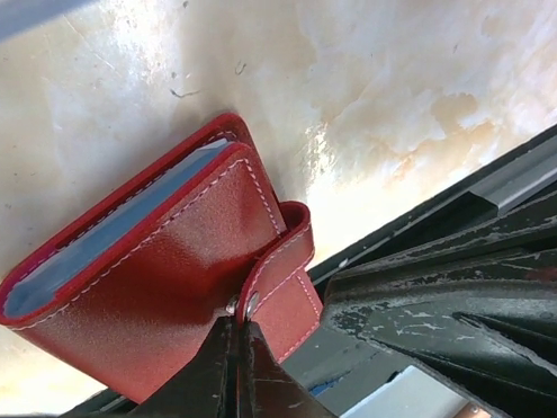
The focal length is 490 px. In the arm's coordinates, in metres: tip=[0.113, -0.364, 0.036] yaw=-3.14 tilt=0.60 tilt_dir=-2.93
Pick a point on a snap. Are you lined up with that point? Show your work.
Snap: pixel (251, 301)
Spot straight below the gripper: (195, 285)
Gap right in the picture ≈ 0.005 m
Gap up in the picture ≈ 0.010 m, ignoring height (the point only appears below the landing spot because of the viewpoint)
Picture right, in the arm's axes = (cos(yaw), sin(yaw)) = (cos(-3.14), sin(-3.14)) = (-1.000, -0.002)
Picture up, in the arm's axes = (-sin(yaw), cos(yaw)) = (0.002, -1.000)
Move = gap right × picture right + gap up × picture up = 0.005 × (-1.000, -0.002) + 0.010 × (0.002, -1.000) = (-0.005, -0.010) m
Goal = tip + move = (0.113, -0.364) + (-0.005, -0.010) = (0.108, -0.374) m
Length of the move = √((-0.005)² + (-0.010)²) = 0.011 m
Lined up (within 0.02 m)? 0.011 < 0.02, so yes
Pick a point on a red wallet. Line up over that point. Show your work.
Red wallet: pixel (144, 264)
Spot straight below the gripper: (195, 285)
Gap right in the picture ≈ -0.023 m
Gap up in the picture ≈ 0.035 m
Picture right, in the arm's axes = (cos(yaw), sin(yaw)) = (cos(-3.14), sin(-3.14)) = (-1.000, -0.002)
Picture up, in the arm's axes = (-sin(yaw), cos(yaw)) = (0.002, -1.000)
Move = gap right × picture right + gap up × picture up = -0.023 × (-1.000, -0.002) + 0.035 × (0.002, -1.000) = (0.023, -0.035) m
Goal = tip + move = (0.113, -0.364) + (0.023, -0.035) = (0.136, -0.399) m
Length of the move = √(0.023² + (-0.035)²) = 0.042 m
Lined up to begin with (within 0.02 m)? 0.042 ≥ 0.02, so no
